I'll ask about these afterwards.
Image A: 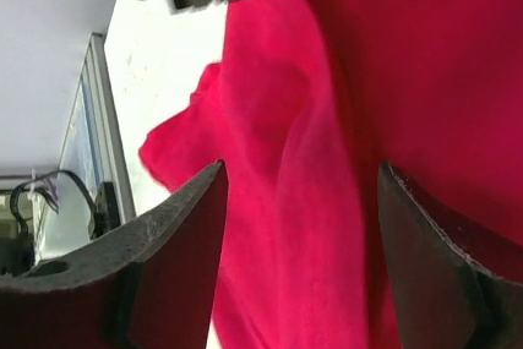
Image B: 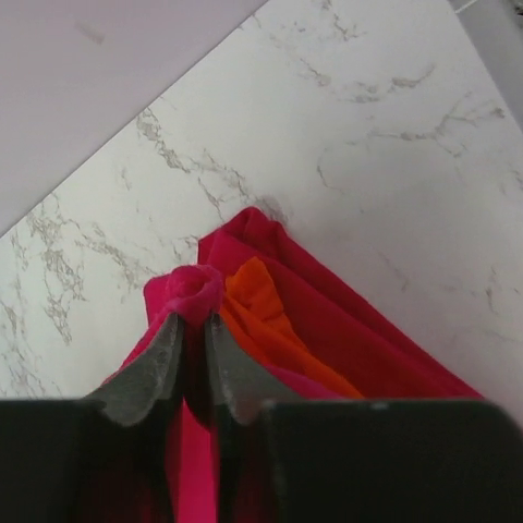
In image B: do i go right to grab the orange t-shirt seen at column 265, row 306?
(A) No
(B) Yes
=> (B)
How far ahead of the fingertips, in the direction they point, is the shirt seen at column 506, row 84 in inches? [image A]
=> 0.4 inches.
